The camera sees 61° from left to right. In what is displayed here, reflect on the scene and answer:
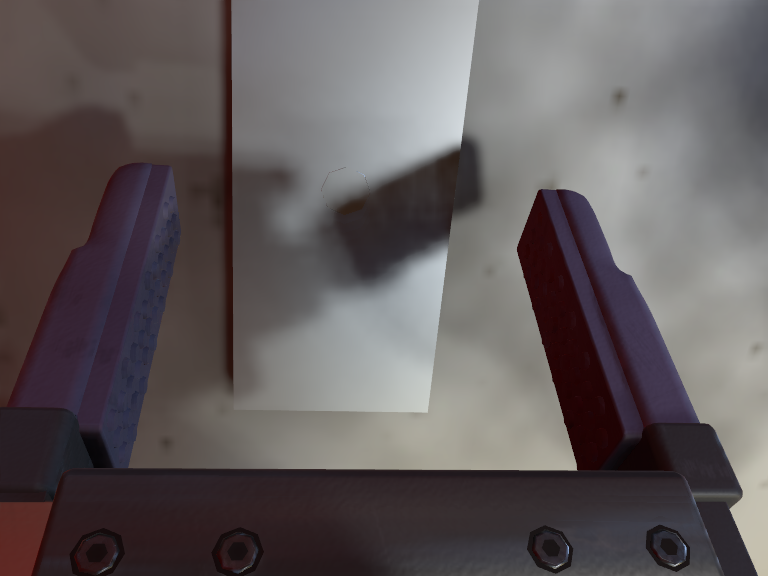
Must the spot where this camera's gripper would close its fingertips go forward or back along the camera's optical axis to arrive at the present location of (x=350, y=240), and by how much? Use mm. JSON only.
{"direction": "forward", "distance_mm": 22}

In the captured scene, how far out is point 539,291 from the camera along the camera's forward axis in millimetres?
123

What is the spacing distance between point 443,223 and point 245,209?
0.045 m

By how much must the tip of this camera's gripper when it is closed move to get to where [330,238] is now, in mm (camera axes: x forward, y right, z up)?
(22, -7, -4)

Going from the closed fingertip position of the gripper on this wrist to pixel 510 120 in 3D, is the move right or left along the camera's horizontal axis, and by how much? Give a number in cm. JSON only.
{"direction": "right", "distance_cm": 3.4}

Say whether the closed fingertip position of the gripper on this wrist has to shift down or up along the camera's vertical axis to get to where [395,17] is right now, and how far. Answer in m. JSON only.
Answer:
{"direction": "up", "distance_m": 0.040}

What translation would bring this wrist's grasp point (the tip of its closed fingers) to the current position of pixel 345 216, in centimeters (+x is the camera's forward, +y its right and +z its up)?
(2.0, -0.4, 0.1)

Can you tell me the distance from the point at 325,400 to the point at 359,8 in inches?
3.66

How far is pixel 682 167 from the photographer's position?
15.9cm

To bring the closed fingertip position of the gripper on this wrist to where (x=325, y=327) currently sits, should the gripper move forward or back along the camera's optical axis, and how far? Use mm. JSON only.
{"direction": "forward", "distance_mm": 30}

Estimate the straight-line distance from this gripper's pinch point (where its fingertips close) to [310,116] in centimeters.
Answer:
2.6

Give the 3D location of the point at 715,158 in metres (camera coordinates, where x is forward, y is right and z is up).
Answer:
(0.159, 0.081, 0.032)

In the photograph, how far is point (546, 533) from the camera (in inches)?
2.67

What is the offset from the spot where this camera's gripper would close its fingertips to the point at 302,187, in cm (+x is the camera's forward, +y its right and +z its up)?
(1.6, -1.3, 0.7)

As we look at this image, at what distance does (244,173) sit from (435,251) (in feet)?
0.155

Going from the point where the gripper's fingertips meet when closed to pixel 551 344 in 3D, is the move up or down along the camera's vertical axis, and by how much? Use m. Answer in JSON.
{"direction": "down", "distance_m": 0.026}

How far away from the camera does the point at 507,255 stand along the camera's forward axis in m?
0.163

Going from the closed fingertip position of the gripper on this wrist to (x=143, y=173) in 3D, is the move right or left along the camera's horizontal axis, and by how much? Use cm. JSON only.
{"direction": "left", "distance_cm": 3.7}

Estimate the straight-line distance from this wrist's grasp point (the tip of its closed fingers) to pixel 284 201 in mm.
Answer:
25

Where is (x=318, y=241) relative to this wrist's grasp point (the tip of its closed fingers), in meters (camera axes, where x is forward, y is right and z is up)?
(0.021, -0.010, -0.005)
